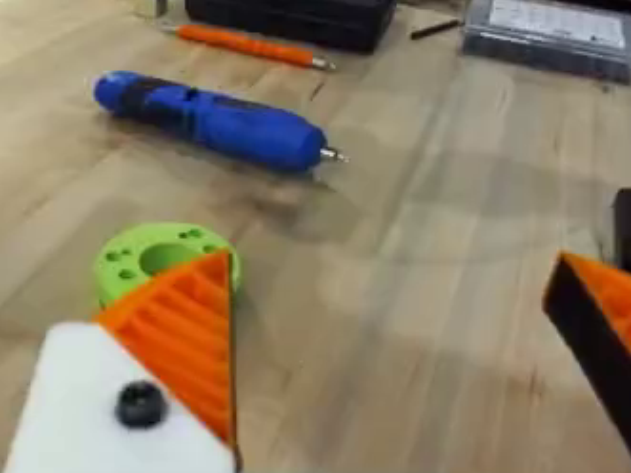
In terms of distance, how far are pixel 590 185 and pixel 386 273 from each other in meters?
0.241

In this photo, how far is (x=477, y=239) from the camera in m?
0.522

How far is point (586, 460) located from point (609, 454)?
1.5 cm

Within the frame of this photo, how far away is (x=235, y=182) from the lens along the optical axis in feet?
1.759

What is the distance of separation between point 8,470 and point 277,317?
0.306 m

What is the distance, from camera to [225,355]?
0.154m

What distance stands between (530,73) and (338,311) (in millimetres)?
496

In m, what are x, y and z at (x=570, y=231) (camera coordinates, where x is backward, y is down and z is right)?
(-0.549, -0.004, 0.190)

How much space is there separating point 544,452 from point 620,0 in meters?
1.329

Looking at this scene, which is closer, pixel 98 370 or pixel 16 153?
pixel 98 370

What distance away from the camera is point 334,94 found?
2.287 ft

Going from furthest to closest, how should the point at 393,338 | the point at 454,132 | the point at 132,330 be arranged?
the point at 454,132, the point at 393,338, the point at 132,330

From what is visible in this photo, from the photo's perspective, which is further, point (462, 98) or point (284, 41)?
point (284, 41)

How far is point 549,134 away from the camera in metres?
0.685

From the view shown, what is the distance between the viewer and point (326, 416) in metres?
0.363

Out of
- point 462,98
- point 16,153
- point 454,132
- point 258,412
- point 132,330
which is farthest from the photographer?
point 462,98

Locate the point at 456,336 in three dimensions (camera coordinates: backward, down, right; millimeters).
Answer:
(-430, 60, 83)

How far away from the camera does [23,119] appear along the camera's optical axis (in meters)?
0.567

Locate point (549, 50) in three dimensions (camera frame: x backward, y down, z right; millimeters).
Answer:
(-817, -209, 260)

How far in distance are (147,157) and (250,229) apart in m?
0.122

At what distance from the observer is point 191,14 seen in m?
0.810

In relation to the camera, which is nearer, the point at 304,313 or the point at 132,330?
the point at 132,330

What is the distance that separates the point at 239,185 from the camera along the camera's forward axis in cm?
53.2
